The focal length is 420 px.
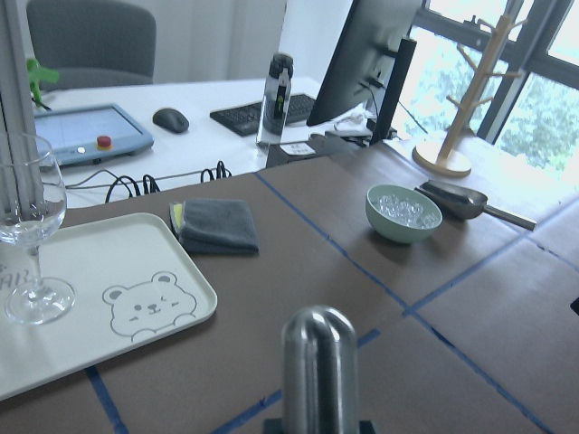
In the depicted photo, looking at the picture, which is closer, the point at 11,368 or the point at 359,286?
the point at 11,368

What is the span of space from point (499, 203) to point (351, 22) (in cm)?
51.4

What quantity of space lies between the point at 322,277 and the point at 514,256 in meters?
0.40

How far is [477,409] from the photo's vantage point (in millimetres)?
490

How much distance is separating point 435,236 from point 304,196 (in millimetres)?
254

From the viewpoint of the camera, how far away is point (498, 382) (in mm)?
530

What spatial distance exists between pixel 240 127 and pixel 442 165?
555 millimetres

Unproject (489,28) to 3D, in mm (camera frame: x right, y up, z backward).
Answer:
(419, 401, -880)

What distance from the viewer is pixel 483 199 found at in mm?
826

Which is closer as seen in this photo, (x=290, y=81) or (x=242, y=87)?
(x=290, y=81)

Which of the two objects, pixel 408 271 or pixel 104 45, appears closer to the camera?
pixel 408 271

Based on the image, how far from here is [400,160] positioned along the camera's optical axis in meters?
1.02

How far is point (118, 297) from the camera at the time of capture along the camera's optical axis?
51.3cm

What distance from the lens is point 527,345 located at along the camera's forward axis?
0.59 m

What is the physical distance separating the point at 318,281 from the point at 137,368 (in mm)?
273

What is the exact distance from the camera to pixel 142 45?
1.69 meters

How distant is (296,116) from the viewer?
132.6 cm

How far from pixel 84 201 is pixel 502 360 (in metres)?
0.75

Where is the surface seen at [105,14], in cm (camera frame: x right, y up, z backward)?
(-69.6, 77.2, -158.2)

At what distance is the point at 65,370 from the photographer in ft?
1.36

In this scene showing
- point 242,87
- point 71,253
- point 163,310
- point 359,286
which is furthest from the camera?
point 242,87

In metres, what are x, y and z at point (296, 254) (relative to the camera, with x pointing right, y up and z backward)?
(0.010, -0.054, -0.654)

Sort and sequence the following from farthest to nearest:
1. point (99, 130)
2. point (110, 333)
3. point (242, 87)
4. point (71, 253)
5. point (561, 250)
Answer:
point (242, 87) → point (99, 130) → point (561, 250) → point (71, 253) → point (110, 333)
